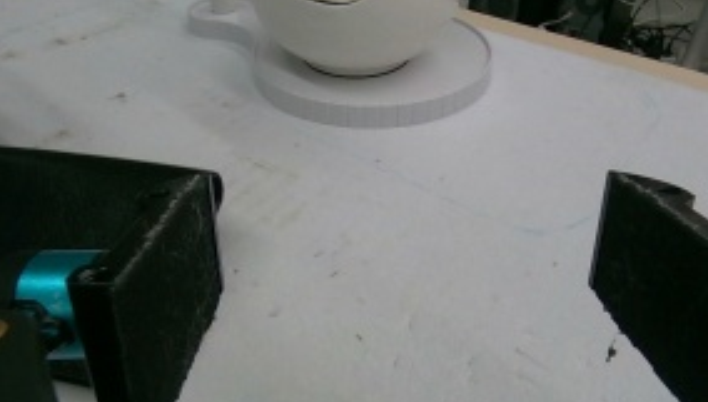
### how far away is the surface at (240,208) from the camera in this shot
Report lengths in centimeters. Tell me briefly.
The estimated depth of the surface at (240,208) from the camera is 27.7 centimeters.

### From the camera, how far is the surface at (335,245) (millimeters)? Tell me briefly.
Relative to the camera, the surface at (335,245) sits at a depth of 254 millimeters.

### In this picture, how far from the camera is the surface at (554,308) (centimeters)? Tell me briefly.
In this image, the depth of the surface at (554,308) is roughly 22.2 centimeters.

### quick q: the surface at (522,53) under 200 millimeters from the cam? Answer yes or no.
no

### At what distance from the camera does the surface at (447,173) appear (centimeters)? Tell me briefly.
The surface at (447,173) sits 29.6 centimeters from the camera.

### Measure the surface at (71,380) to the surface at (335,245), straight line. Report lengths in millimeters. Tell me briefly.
A string stretched from the surface at (71,380) to the surface at (335,245) would measure 121 millimeters.

